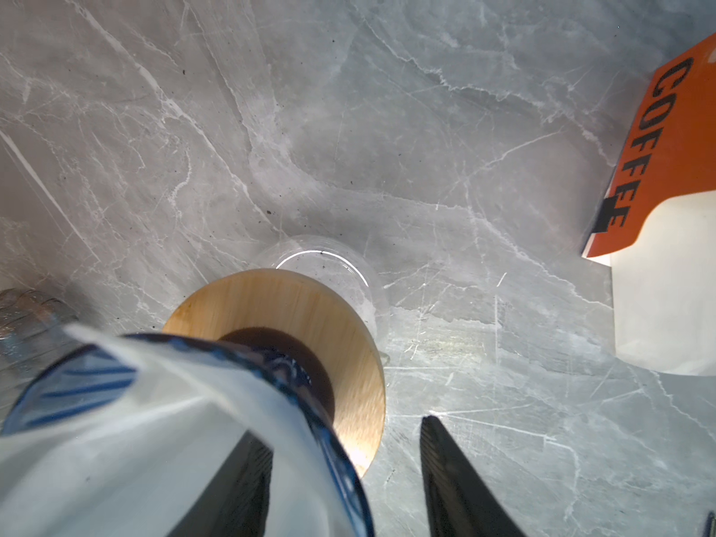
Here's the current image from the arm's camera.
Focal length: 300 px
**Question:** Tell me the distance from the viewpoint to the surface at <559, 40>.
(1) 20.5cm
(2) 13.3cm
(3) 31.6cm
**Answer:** 1

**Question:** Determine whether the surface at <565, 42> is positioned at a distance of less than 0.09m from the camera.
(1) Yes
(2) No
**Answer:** 2

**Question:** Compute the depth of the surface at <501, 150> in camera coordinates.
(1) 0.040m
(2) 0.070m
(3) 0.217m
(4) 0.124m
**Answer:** 3

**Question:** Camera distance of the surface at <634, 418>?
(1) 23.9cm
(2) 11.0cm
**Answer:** 1

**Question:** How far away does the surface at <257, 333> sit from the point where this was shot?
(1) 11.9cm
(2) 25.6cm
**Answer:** 1

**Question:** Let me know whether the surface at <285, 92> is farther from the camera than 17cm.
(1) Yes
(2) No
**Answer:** 1

